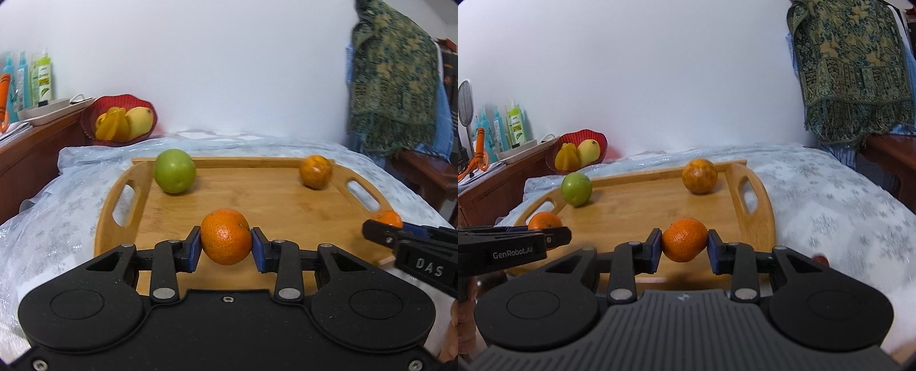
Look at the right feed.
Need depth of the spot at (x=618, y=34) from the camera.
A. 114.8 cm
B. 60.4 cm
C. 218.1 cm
B
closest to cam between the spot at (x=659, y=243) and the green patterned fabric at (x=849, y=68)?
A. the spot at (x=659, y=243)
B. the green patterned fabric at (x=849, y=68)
A
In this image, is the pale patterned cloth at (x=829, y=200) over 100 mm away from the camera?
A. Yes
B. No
A
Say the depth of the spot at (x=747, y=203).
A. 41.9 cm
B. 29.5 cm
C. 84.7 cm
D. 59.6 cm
B
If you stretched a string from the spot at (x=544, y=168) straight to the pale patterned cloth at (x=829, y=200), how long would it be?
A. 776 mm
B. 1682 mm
A
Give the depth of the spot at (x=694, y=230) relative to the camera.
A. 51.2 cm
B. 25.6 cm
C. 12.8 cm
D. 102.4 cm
C
